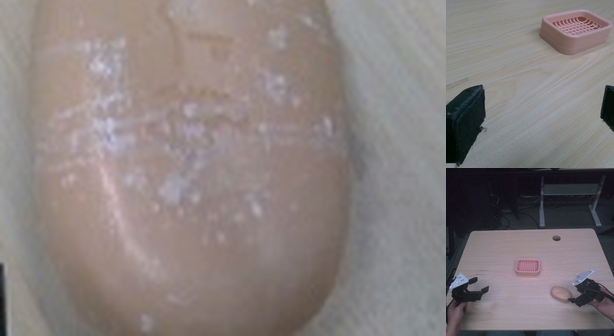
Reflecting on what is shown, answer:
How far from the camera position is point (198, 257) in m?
0.124

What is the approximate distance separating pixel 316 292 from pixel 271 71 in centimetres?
4.0

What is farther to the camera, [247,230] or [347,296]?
[347,296]

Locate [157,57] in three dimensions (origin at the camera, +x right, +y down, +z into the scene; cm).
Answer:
(-1.2, -1.9, 13.4)

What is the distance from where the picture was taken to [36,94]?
0.136 meters

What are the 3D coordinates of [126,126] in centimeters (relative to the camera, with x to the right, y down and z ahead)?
(-1.7, -0.7, 12.9)

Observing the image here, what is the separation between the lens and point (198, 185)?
12.7cm

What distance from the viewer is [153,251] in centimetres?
12.4

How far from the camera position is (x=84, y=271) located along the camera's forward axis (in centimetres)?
12.6

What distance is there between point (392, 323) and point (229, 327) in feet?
0.132

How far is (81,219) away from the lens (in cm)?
12.6

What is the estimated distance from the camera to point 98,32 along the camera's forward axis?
13.5cm

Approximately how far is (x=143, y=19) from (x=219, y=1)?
0.046 ft

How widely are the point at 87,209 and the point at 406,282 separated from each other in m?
0.067

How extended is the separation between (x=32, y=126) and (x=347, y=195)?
0.058 m

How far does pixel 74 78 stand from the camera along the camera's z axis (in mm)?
132

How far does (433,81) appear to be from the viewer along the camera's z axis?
0.549 ft

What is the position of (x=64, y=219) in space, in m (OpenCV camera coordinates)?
(-0.027, 0.009, 0.127)

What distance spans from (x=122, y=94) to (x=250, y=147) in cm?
2.4
